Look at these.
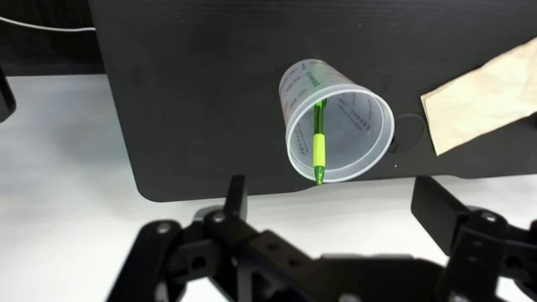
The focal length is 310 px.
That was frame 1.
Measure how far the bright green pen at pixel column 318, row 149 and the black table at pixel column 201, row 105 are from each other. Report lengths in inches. Straight line: 5.6 in.
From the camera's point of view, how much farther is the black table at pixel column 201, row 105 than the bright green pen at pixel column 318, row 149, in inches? Just about 2.3 in.
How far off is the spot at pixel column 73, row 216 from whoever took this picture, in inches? Estimated at 21.1 in.
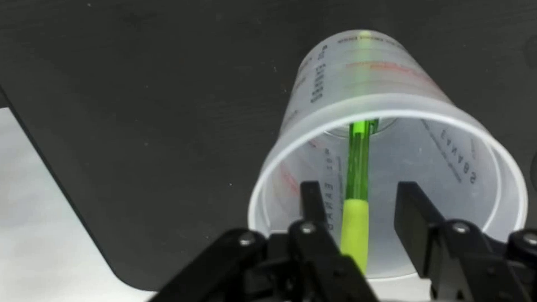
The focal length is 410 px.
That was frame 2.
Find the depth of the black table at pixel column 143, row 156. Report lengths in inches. Somewhere near 10.5 in.
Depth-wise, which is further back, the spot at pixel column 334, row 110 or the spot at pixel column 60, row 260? I'd go with the spot at pixel column 60, row 260.
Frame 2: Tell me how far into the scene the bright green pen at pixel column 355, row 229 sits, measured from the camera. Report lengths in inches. 6.3 in from the camera.
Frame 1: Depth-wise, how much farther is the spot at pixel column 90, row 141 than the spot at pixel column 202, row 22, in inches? 15.2 in more distance.
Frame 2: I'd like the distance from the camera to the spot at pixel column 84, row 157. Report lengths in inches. The spot at pixel column 84, row 157 sits about 10.7 in away.
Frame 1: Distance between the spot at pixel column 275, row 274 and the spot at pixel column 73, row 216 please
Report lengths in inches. It comes to 22.7 in.
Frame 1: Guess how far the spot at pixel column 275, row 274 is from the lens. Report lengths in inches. I'd say 3.2 in.
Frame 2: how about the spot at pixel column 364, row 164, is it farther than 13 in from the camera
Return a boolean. False
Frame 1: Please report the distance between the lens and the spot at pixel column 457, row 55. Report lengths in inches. The camera is 14.0 in from the spot at pixel column 457, row 55.
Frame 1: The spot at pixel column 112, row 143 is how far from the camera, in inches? The camera is 26.5 in from the spot at pixel column 112, row 143.
